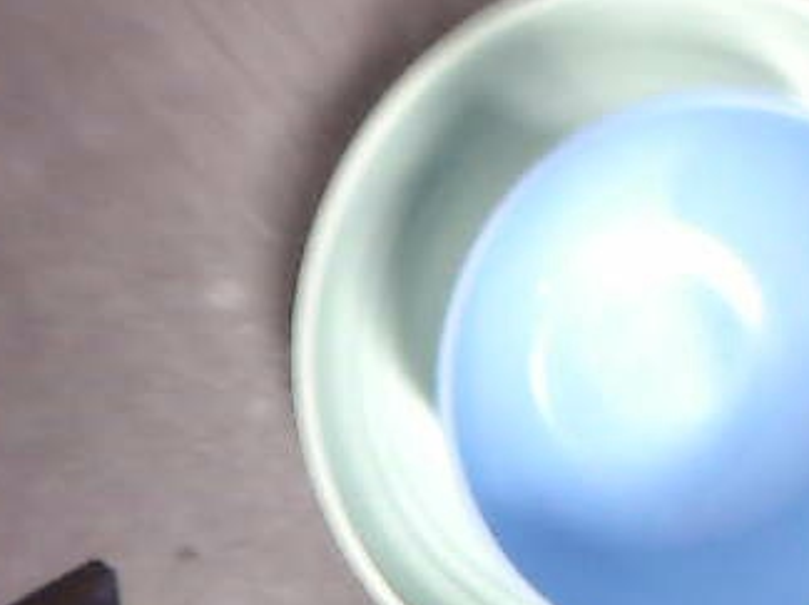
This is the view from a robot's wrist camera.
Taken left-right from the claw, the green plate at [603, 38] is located 1.6 cm right.
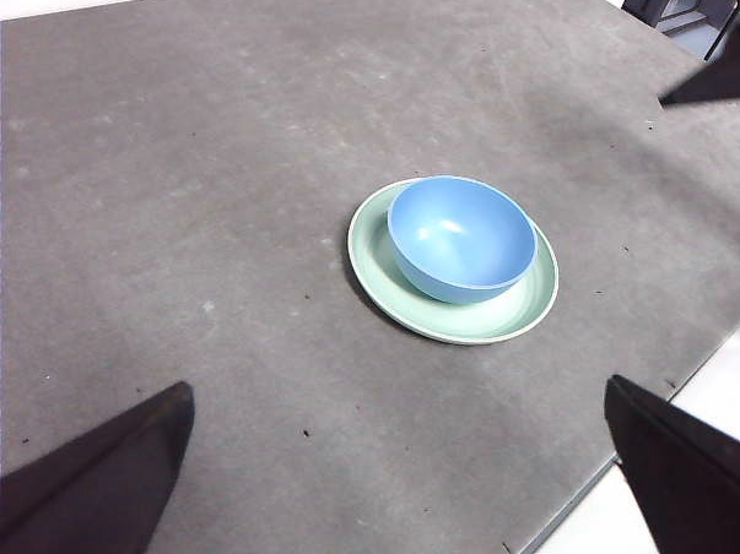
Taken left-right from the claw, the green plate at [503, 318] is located 9.0 cm right.
